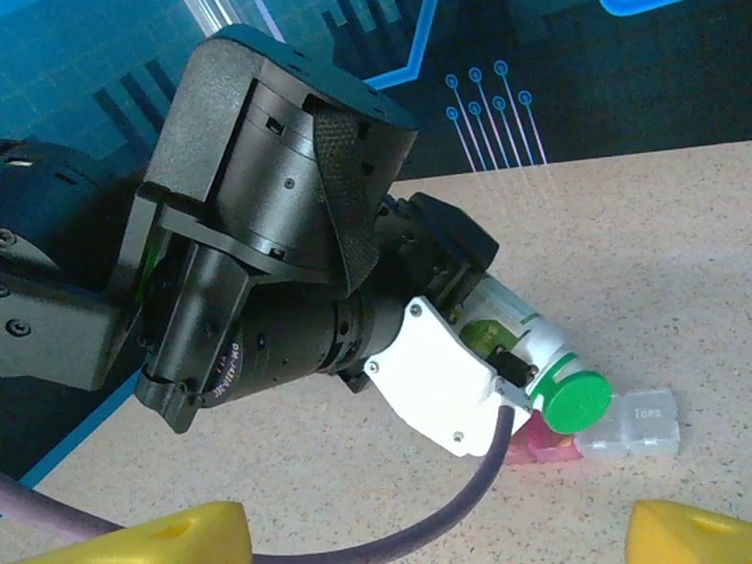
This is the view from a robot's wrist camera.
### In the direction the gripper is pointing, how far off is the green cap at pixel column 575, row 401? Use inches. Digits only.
6.8

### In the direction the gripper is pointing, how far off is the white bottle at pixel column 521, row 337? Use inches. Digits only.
7.3

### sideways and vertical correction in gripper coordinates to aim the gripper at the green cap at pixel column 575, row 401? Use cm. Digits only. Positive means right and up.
7.5, -9.1

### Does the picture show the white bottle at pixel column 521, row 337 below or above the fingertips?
above

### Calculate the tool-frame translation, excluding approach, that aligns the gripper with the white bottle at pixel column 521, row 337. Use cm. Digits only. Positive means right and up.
4.6, -6.0

